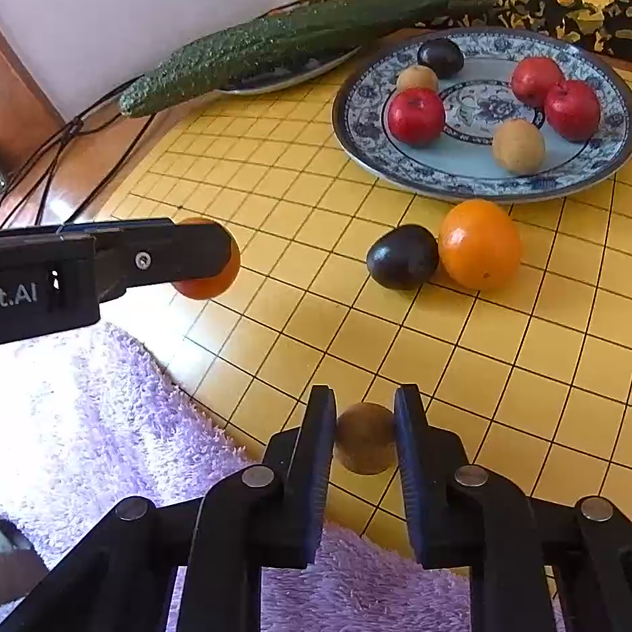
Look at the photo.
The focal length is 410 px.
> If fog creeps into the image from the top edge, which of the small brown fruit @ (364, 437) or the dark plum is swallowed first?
the dark plum
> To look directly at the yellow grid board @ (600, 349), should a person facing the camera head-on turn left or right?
left
